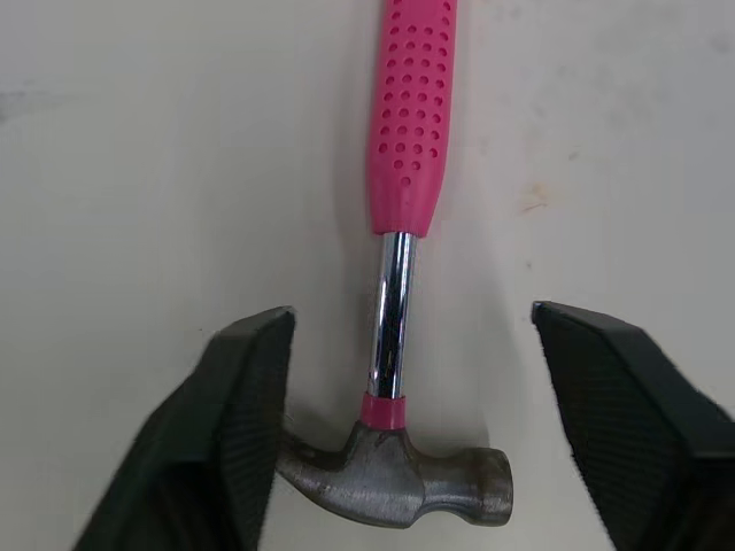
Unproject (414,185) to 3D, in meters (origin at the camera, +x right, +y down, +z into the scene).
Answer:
(0.012, -0.024, 0.118)

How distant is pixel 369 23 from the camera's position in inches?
5.27

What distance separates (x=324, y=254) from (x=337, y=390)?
3.8 cm

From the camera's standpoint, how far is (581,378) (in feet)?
0.27

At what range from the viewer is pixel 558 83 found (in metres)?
0.13

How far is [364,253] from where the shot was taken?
0.13 m

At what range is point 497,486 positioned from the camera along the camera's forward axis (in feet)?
0.36

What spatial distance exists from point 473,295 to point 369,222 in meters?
0.04

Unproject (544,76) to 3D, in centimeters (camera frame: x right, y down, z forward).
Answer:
(5.2, -5.9, 13.2)

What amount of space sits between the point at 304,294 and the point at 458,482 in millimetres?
62

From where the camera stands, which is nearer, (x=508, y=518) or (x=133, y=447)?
(x=133, y=447)

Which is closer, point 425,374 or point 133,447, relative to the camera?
point 133,447

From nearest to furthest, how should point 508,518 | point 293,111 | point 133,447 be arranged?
point 133,447
point 508,518
point 293,111

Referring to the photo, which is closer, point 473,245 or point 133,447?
point 133,447

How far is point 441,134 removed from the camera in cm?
12.1

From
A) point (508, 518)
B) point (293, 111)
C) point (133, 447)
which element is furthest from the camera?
point (293, 111)

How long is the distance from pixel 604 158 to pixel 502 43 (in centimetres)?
4.5

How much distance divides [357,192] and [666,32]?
10.6cm

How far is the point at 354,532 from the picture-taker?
123mm

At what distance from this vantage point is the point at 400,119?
0.394 feet

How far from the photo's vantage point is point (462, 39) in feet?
0.43

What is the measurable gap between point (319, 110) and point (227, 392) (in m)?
0.09

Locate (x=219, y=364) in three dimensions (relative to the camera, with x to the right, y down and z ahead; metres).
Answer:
(-0.023, 0.013, 0.069)
